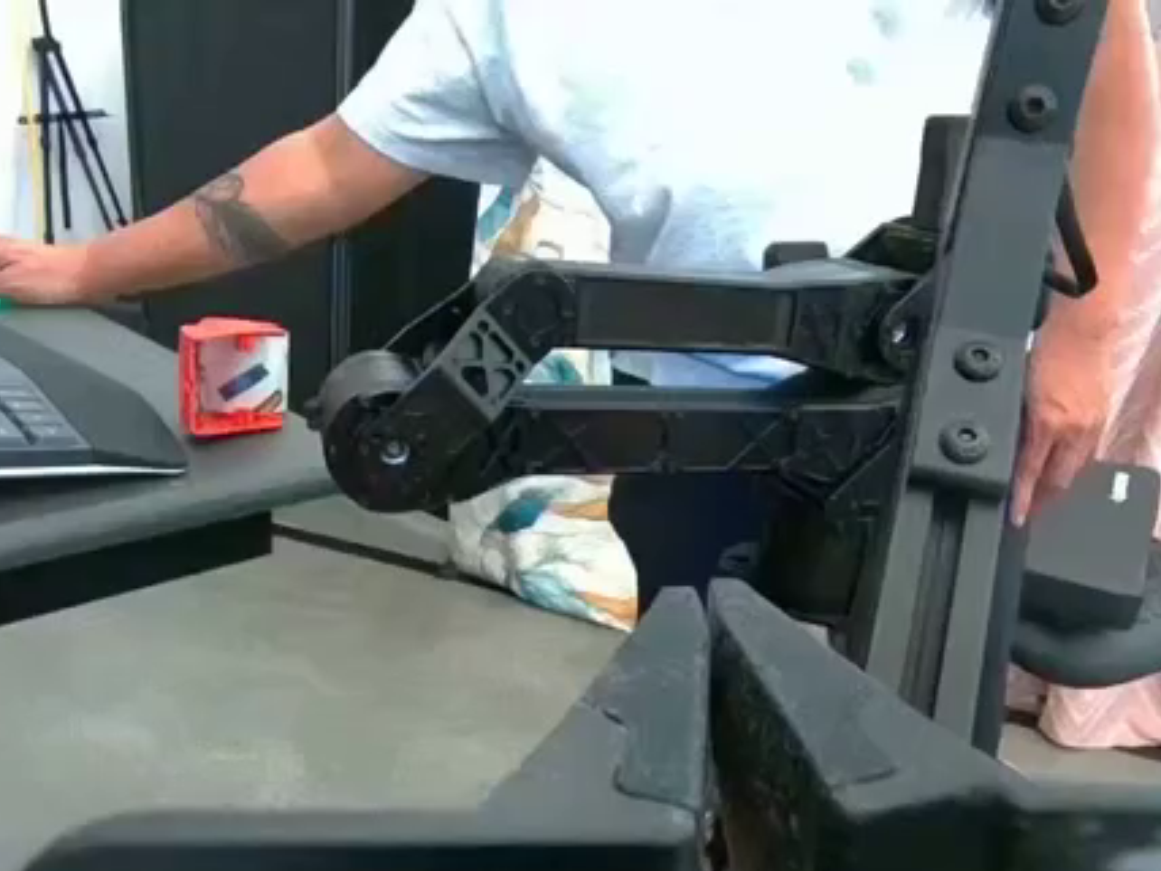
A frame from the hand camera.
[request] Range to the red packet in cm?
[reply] I'd say 45.6 cm.
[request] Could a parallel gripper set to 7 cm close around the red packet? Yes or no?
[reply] yes
